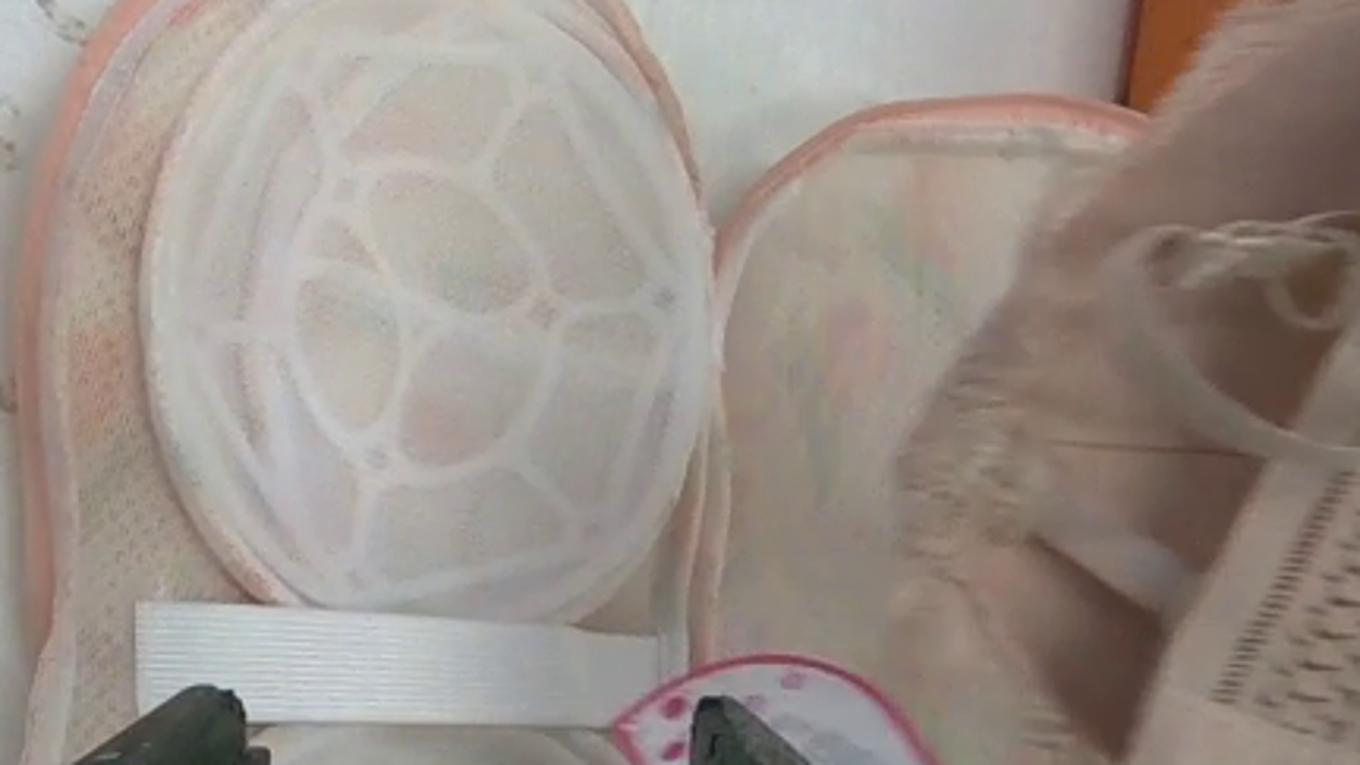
quick one: does the white tag at (x=810, y=703) move right or left to get to the white strap at (x=319, y=665)?
=> left
With fingers that open to 40 millimeters, is the white strap at (x=319, y=665) narrow enough for the gripper to close around it?
=> Yes
